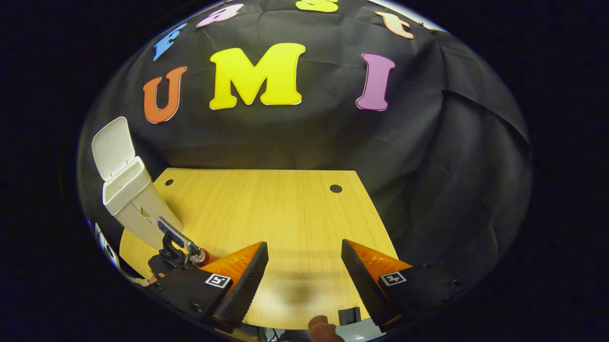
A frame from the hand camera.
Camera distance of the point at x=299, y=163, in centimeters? Close to 67.1 cm.
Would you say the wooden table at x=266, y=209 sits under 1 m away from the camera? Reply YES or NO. YES
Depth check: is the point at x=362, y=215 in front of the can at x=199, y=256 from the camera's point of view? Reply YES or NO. NO
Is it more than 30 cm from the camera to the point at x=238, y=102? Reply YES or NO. YES
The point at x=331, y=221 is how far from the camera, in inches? Estimated at 19.2 in.
